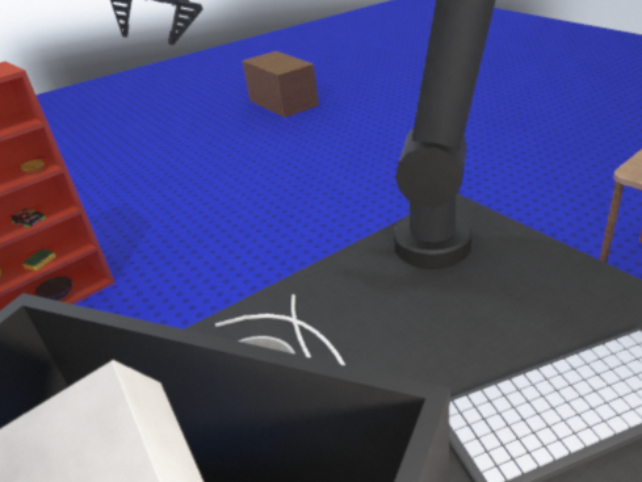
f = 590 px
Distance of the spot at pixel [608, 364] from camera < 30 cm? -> no
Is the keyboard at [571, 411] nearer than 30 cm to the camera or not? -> no
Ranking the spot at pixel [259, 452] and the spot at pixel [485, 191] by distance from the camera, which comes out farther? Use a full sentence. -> Between the spot at pixel [485, 191] and the spot at pixel [259, 452], the one that lies farther from the camera is the spot at pixel [485, 191].
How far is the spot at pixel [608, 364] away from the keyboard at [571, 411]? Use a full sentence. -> The direct distance between the spot at pixel [608, 364] and the keyboard at [571, 411] works out to 9.1 cm.
